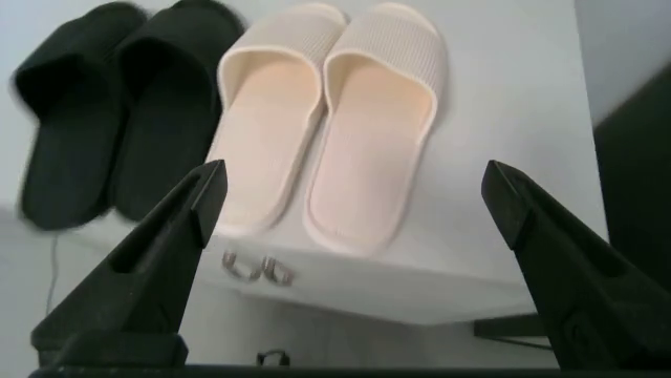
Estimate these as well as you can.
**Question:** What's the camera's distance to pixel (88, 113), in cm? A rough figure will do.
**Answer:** about 35 cm

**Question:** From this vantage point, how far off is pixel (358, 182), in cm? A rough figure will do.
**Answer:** about 29 cm

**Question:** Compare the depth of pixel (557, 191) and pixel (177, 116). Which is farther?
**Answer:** pixel (177, 116)

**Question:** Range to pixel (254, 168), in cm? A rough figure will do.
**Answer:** about 30 cm

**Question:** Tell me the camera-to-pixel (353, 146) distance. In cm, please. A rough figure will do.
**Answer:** about 30 cm

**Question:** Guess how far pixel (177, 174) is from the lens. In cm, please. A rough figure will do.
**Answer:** about 32 cm

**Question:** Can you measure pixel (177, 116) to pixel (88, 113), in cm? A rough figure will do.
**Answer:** about 9 cm

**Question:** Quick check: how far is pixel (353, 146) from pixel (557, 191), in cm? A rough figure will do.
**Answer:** about 17 cm

